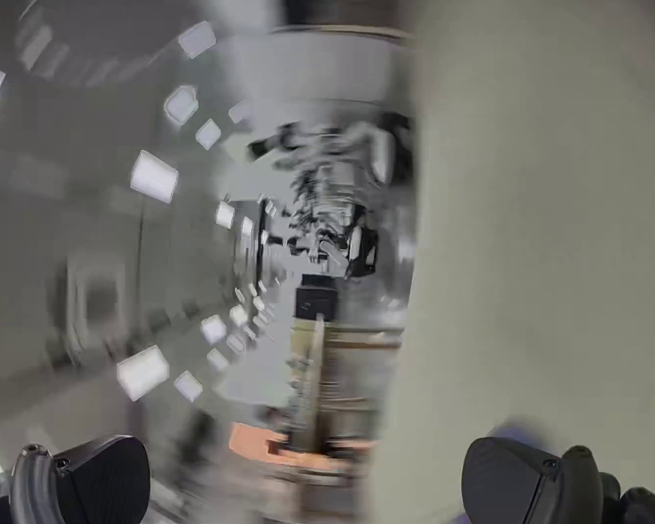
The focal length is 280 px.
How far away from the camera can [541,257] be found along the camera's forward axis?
0.36 metres

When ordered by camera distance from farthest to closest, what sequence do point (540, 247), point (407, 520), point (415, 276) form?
point (415, 276)
point (407, 520)
point (540, 247)

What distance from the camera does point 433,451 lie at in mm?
605

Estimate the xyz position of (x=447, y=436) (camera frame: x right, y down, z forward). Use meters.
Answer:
(0.309, 0.417, 0.557)

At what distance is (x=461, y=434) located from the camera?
1.649ft

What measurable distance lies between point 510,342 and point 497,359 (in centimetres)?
5.1

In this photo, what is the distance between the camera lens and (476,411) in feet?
1.54

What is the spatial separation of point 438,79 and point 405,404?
1.07m

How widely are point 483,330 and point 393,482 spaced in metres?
0.76

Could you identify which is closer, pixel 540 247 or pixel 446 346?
pixel 540 247

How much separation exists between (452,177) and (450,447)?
67.0 cm

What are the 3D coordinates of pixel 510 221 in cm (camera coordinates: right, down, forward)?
(33.1, -8.4, 44.0)

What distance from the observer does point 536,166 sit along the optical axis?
0.35m

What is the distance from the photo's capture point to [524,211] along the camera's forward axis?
0.40m

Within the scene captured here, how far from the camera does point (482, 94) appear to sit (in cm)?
45.9

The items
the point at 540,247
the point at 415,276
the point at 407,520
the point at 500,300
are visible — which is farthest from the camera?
the point at 415,276

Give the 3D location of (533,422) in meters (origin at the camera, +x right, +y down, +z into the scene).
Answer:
(0.326, 0.229, 0.306)

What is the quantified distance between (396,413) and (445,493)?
537 mm

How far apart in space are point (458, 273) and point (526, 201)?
0.959 feet

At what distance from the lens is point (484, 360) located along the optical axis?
491mm

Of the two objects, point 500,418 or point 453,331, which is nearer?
point 500,418

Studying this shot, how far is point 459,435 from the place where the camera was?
0.51 m

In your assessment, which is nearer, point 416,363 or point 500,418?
point 500,418
